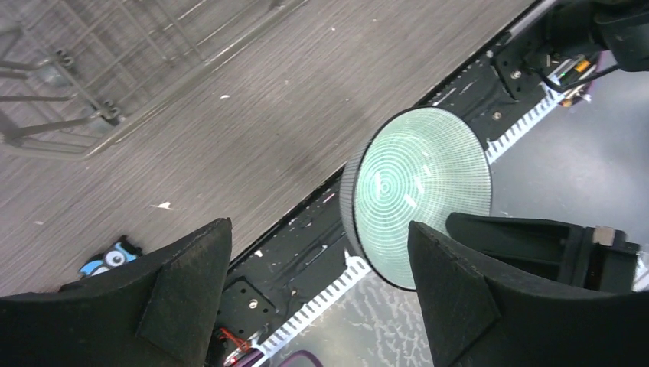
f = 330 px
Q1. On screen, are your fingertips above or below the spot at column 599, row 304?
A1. Above.

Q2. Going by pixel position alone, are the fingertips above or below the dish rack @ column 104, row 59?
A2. Below.

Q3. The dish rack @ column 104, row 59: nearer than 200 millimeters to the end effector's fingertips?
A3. No.

